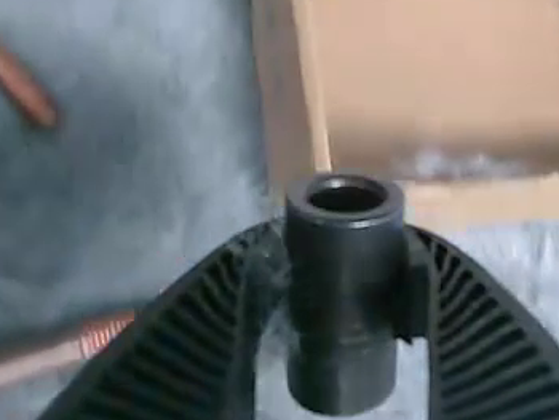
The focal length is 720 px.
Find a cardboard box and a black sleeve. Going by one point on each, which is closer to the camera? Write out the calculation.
Cardboard box: at (459, 26), depth ~ 29.5 cm
Black sleeve: at (344, 334), depth ~ 11.4 cm
Compare the depths: 11.4 < 29.5
Closer: black sleeve
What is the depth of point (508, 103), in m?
0.286
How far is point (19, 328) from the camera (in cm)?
19.4
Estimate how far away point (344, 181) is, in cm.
12.4
